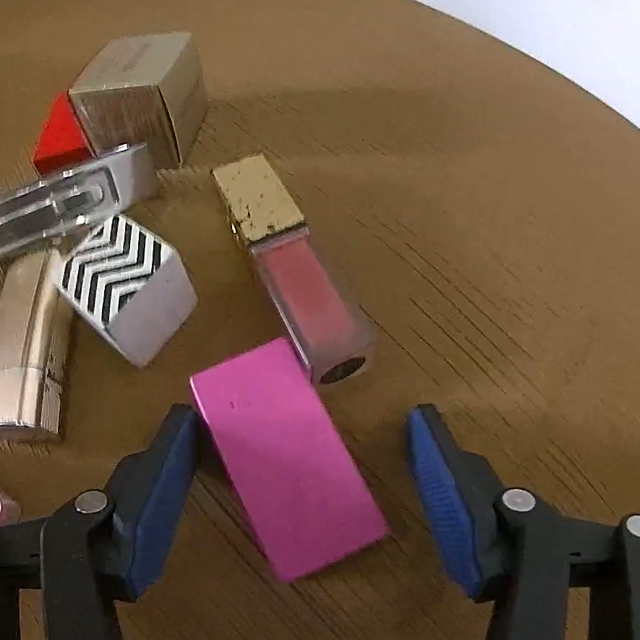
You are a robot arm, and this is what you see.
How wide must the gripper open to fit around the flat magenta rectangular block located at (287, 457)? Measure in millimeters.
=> 31 millimeters
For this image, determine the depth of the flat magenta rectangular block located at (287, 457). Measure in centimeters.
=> 11.2 centimeters
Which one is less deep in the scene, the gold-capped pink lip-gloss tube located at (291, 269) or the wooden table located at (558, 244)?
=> the gold-capped pink lip-gloss tube
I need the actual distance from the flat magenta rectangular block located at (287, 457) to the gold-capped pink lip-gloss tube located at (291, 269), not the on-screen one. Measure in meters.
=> 0.054 meters
